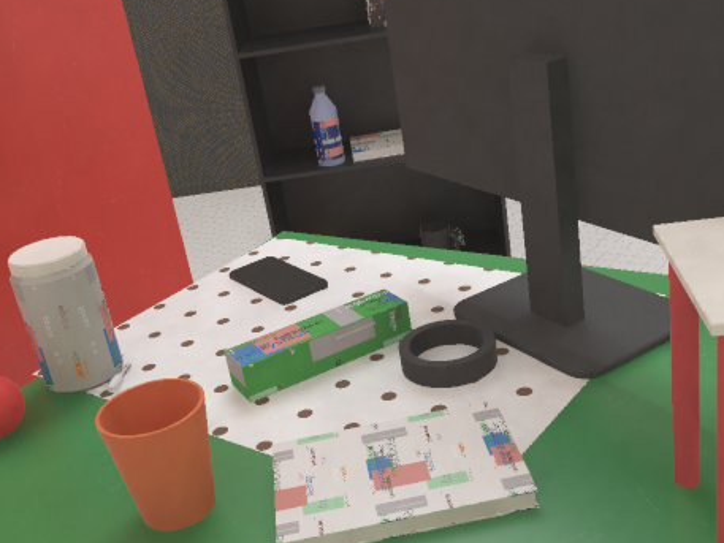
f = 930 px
<question>is the box at (x=317, y=344) closer than 0.54 m to the camera
Return a boolean.</question>
<answer>false</answer>
<question>If you measured from the camera, would the jar at (x=65, y=314) or the point at (x=2, y=344) be closer?</question>
<answer>the jar at (x=65, y=314)</answer>
<question>Which is the closer of the two, the point at (x=678, y=241) or the cup at (x=162, y=456)?</question>
<answer>the point at (x=678, y=241)</answer>
<question>how far is the jar at (x=65, y=314) from the point at (x=2, y=344) in real life</question>
<answer>approximately 0.374 m</answer>
<question>Report the depth value at the point at (x=222, y=296).</question>
<answer>approximately 1.176 m</answer>
